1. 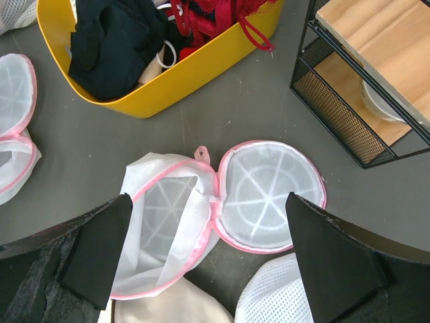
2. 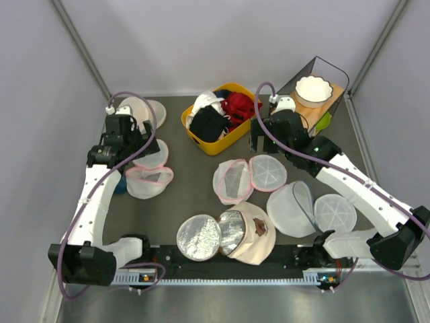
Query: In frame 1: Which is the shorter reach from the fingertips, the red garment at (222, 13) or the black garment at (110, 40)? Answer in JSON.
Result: {"result": "red garment"}
